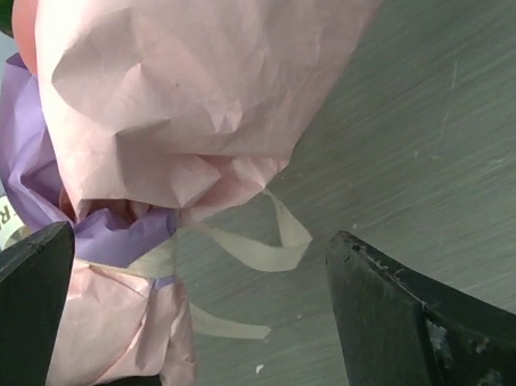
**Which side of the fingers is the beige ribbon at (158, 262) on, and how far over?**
0.8 in left

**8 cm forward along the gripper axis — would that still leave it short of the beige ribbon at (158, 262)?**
no

